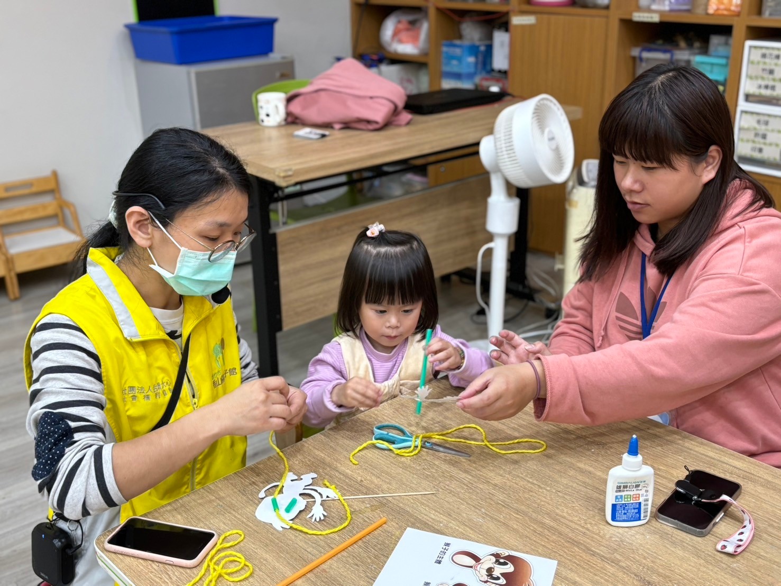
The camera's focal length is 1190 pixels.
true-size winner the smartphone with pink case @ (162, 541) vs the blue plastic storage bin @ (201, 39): The blue plastic storage bin.
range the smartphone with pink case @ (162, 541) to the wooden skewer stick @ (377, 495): 27cm.
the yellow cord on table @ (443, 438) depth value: 164cm.
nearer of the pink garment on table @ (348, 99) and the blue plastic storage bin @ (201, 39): The pink garment on table.
